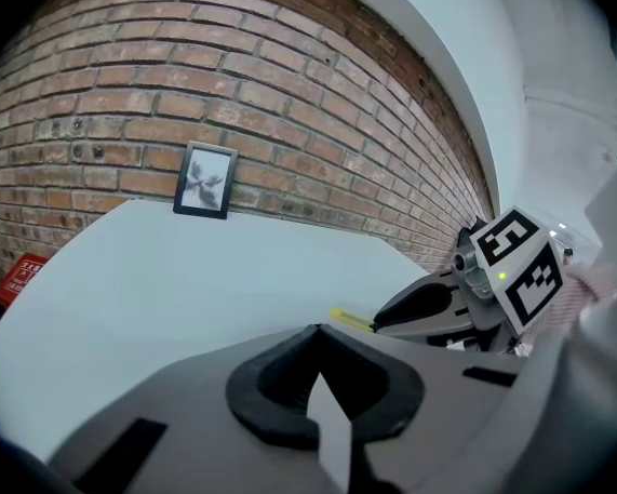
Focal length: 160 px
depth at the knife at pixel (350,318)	18 cm.
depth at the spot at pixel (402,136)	44 cm.
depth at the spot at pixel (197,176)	28 cm.
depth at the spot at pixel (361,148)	41 cm.
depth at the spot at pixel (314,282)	25 cm.
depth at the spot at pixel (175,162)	27 cm.
